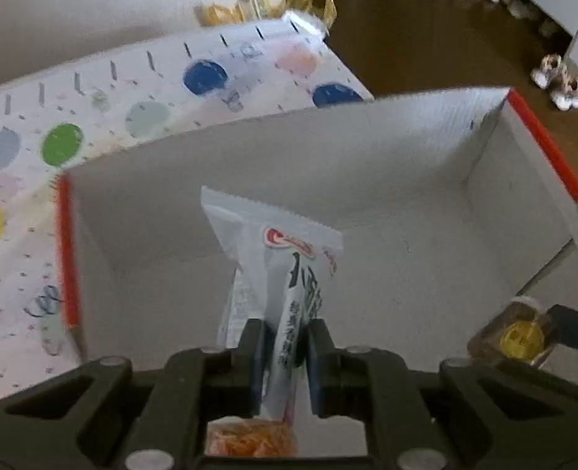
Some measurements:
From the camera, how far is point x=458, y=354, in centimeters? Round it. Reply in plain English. Point x=458, y=354 lies at roughly 28 centimeters from the camera.
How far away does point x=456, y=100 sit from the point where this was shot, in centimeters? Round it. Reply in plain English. Point x=456, y=100 sits 26 centimeters from the camera.
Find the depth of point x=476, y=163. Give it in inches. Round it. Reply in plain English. Looking through the camera, point x=476, y=163 is about 13 inches away.
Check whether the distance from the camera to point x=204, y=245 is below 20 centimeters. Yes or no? no
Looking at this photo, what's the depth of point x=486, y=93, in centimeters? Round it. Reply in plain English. From where the picture was taken, point x=486, y=93 is about 26 centimeters away.
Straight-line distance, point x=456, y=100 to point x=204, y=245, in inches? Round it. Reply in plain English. Going straight from point x=456, y=100 to point x=204, y=245 covers 7 inches.
